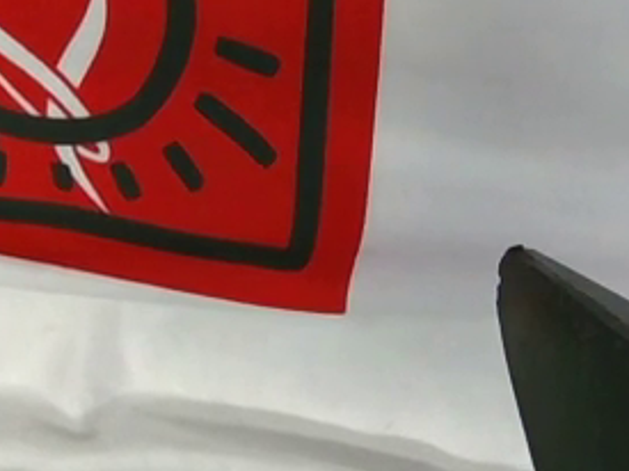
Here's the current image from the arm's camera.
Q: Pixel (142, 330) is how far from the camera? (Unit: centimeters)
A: 25.9 cm
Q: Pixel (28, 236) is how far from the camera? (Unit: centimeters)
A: 25.3 cm
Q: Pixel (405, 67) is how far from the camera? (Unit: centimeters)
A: 20.9 cm
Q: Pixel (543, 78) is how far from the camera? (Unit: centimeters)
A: 20.4 cm
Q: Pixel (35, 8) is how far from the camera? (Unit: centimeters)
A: 22.2 cm
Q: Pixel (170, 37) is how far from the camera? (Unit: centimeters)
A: 21.8 cm
